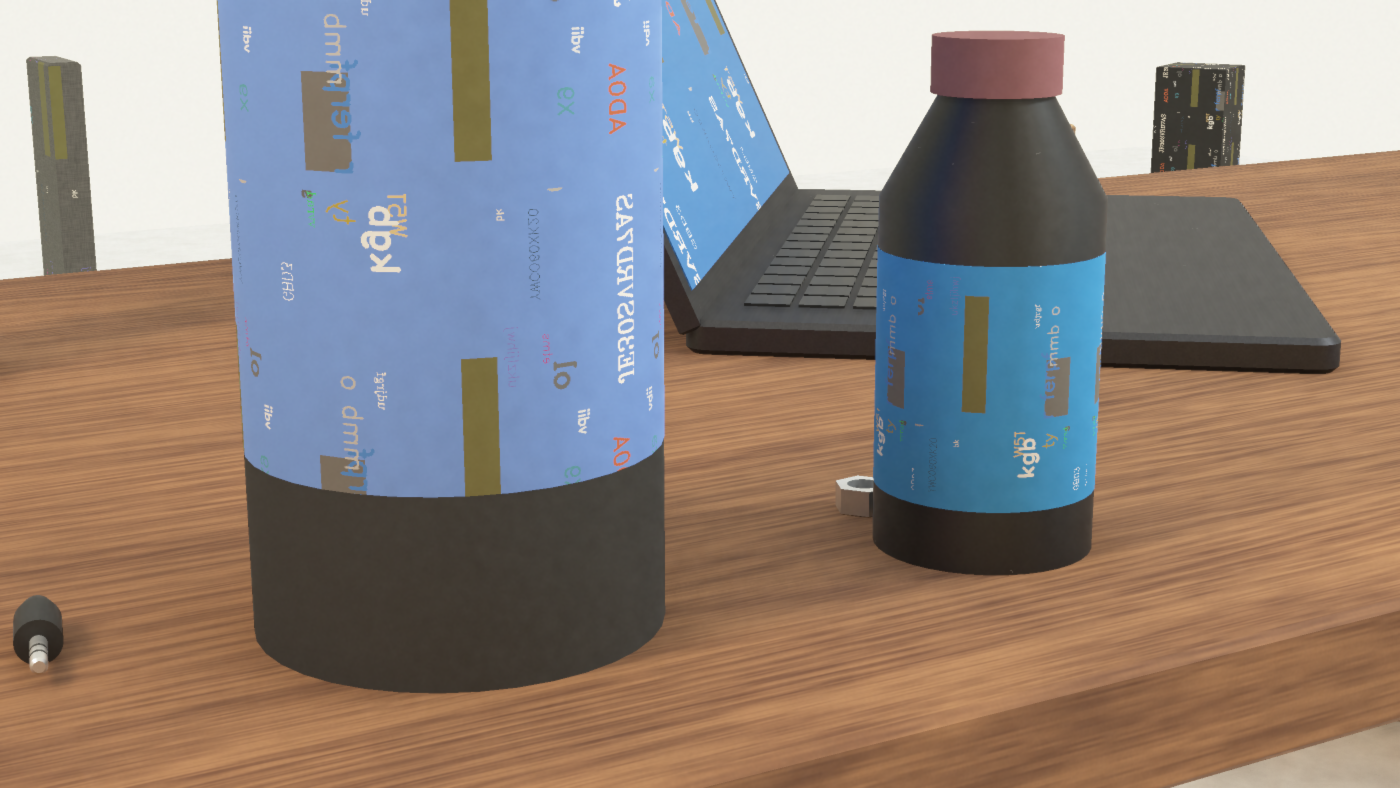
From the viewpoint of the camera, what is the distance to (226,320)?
0.73 metres

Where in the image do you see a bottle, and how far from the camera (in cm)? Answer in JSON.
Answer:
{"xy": [989, 319], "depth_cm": 44.4}

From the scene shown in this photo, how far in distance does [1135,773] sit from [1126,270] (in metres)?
0.38

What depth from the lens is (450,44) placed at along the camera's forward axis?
14.22 inches

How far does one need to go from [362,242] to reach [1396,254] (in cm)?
61.4

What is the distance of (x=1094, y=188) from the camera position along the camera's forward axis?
0.45 metres

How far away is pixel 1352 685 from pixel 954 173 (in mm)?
142

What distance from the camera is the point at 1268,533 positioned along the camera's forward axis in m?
0.49

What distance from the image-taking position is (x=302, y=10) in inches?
14.33

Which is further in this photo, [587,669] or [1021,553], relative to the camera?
[1021,553]

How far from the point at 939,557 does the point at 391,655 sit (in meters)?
0.14

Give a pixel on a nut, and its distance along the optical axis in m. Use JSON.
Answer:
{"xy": [855, 496], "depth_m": 0.500}

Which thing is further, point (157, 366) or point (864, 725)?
point (157, 366)

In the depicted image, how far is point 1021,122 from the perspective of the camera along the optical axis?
44.4 cm

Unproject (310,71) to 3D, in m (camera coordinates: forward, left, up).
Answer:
(0.366, 0.071, 0.059)

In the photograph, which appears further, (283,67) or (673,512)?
(673,512)

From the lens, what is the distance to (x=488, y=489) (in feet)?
1.25

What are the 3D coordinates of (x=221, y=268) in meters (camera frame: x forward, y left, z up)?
(0.838, 0.200, 0.053)

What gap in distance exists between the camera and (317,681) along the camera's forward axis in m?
0.40
